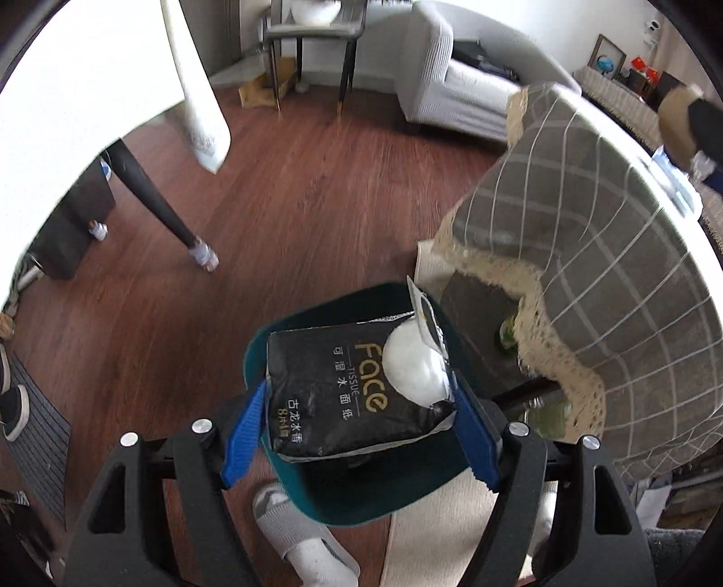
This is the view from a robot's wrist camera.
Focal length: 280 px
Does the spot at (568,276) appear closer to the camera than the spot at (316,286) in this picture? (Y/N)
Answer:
Y.
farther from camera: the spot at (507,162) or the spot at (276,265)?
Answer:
spot at (276,265)
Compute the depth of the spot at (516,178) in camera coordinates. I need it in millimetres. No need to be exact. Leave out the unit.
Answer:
199
